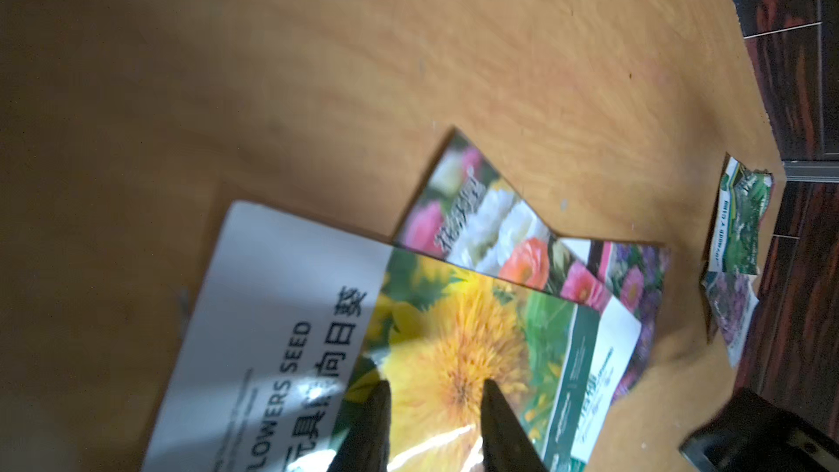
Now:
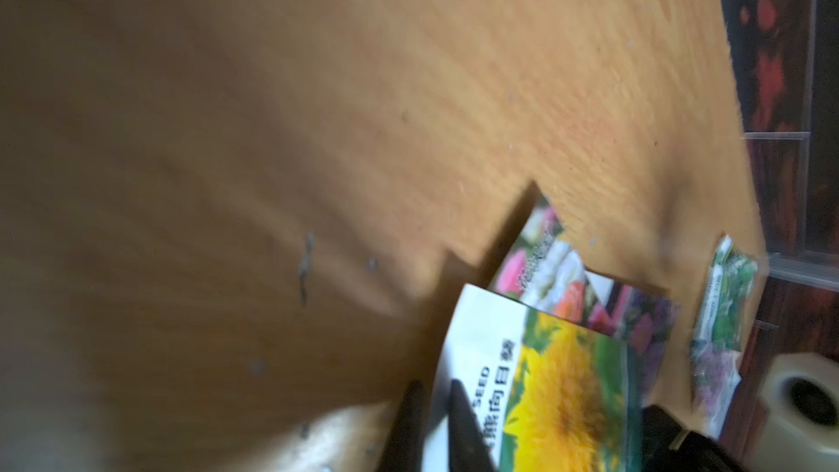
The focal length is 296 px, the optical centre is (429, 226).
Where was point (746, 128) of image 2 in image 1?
[746, 32]
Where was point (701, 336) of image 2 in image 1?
[710, 268]
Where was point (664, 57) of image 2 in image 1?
out of view
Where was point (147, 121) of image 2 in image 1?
out of view
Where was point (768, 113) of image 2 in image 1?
[771, 8]
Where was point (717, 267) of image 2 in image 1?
[723, 193]
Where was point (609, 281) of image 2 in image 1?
[588, 242]
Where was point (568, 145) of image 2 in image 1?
[513, 105]
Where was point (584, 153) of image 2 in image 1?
[536, 110]
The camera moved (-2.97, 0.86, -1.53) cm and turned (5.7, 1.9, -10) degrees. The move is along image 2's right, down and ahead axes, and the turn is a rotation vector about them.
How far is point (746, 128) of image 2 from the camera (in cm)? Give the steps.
Match in image 1: (746, 32)
Lens distortion: small, but non-square pixels can throw off triangulation
Depth by eye ≈ 34.6 cm
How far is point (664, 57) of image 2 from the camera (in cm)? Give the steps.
Match in image 1: out of view, so can't triangulate
Depth by eye ≈ 18.9 cm
